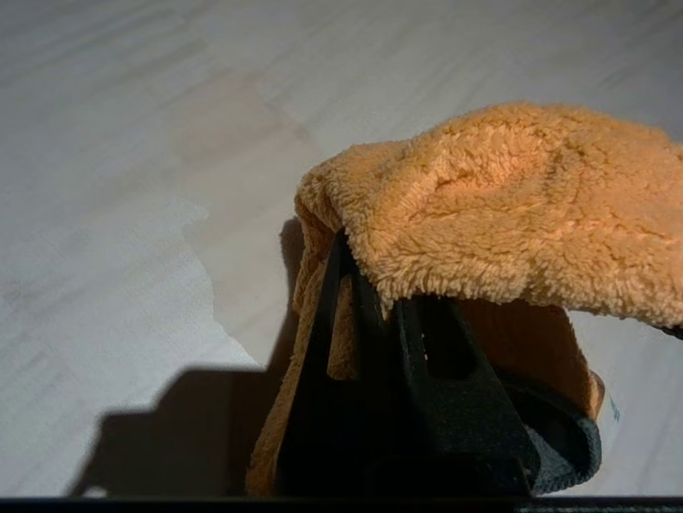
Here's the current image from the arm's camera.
Operator: Quick one: depth of the cloth at (527, 220) in centimeters?
Robot: 9.0
Operator: Quick one: depth of point (212, 385) in centimeters?
Robot: 17.4
Operator: Quick one: depth of point (213, 377) in centimeters?
Robot: 17.5
Operator: Quick one: depth of point (61, 350) in centimeters?
Robot: 16.9
Operator: Quick one: depth of point (134, 412) in centimeters?
Robot: 16.7
Operator: Quick one: depth of point (57, 83) in centimeters?
Robot: 20.2
